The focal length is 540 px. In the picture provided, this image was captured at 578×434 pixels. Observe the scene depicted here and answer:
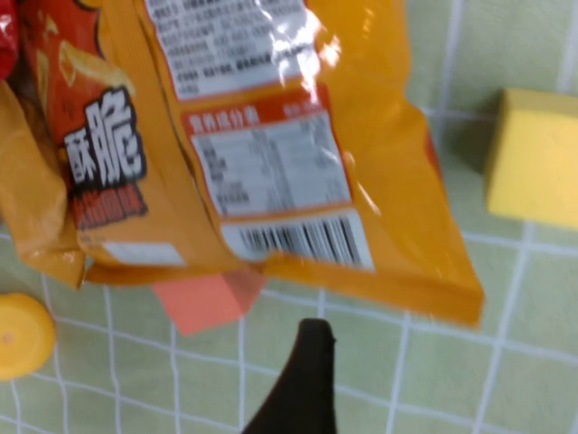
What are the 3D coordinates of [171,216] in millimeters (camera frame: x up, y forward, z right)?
(3, 183, -38)

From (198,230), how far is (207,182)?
0.066 feet

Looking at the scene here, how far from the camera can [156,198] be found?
18.2 cm

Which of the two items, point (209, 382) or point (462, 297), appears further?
point (209, 382)

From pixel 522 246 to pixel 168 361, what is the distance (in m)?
0.19

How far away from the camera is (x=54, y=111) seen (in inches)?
7.61

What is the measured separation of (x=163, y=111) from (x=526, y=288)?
16.1 centimetres

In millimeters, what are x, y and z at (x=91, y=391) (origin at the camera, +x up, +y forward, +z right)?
(-100, 327, -115)

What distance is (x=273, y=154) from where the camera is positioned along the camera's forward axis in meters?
0.16

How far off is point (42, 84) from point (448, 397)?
0.22 metres

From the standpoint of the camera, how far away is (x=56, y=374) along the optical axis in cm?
32.9

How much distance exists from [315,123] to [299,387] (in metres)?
0.09

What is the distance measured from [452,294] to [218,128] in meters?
0.09

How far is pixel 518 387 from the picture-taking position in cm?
24.6

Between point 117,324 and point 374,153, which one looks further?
point 117,324

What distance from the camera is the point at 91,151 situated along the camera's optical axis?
18.9cm

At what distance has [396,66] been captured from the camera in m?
0.16

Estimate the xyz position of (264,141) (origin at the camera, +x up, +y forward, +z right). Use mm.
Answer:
(24, 155, -6)

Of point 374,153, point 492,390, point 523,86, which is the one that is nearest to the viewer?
point 374,153

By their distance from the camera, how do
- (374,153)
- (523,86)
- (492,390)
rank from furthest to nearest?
(492,390), (523,86), (374,153)

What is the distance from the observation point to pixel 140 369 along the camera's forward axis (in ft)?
1.01

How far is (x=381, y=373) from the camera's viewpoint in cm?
26.4

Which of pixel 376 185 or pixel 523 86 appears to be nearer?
pixel 376 185
